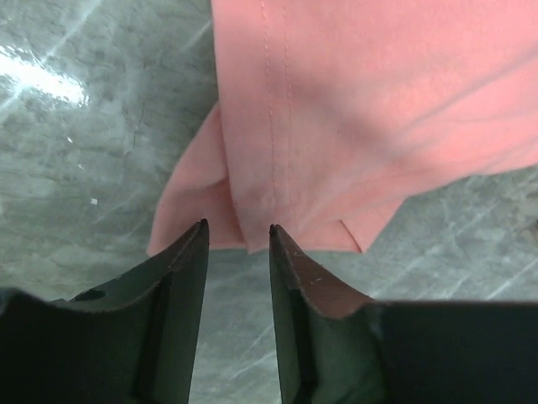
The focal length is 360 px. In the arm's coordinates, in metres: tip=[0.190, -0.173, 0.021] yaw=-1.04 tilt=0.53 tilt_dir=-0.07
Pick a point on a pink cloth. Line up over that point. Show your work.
Pink cloth: at (377, 86)
Going straight down, the gripper lands at: (234, 224)
Offset right in the image ≈ 0.052 m
Offset up in the image ≈ 0.059 m
Image right, in the arm's axes = (cos(yaw), sin(yaw)) = (cos(-1.04), sin(-1.04)) = (0.506, -0.862)
Image up, in the arm's axes = (-sin(yaw), cos(yaw)) = (0.862, 0.506)
Move = offset right × image right + offset up × image up = 0.052 × (0.506, -0.862) + 0.059 × (0.862, 0.506) = (0.077, -0.015) m
Goal = tip + move = (0.190, -0.173) + (0.077, -0.015) = (0.267, -0.188) m
Length of the move = √(0.077² + (-0.015)²) = 0.078 m
Lined up already (within 0.02 m)? 0.078 ≥ 0.02, so no
